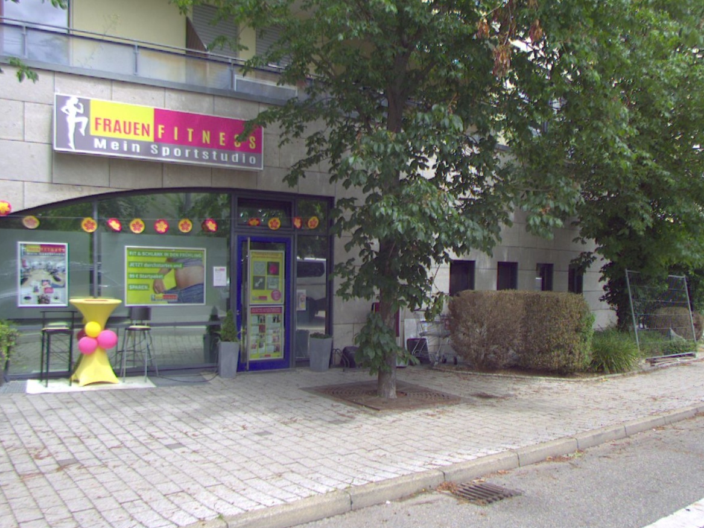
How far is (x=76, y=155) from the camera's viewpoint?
334 inches

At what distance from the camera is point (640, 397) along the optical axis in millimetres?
8649

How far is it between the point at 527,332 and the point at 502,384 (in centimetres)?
148

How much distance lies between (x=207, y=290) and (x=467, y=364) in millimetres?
4842

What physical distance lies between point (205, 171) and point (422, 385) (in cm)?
459

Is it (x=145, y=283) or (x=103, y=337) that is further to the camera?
(x=145, y=283)

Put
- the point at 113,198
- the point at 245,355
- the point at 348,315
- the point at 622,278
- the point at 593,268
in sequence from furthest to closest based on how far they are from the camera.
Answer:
the point at 593,268 → the point at 622,278 → the point at 348,315 → the point at 245,355 → the point at 113,198

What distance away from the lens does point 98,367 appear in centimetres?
822

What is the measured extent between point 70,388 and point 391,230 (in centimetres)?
476

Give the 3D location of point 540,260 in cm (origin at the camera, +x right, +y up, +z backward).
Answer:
(457, 7, -1452)

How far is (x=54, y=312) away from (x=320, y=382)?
12.9 feet

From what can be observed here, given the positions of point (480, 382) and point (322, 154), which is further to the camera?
point (480, 382)

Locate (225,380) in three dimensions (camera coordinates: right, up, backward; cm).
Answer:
(-188, -166, -880)

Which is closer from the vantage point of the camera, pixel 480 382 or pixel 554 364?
pixel 480 382

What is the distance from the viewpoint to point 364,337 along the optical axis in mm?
7702

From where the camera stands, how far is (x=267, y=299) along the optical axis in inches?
397

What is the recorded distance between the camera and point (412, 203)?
6.17m

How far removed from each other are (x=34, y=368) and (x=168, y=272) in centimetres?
230

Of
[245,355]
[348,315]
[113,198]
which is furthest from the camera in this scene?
[348,315]

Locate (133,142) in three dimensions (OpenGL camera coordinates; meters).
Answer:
(-3.15, 1.67, -8.64)

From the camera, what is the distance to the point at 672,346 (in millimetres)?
14540

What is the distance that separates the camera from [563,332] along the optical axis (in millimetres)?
10195

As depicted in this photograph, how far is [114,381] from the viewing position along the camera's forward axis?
8.30 meters
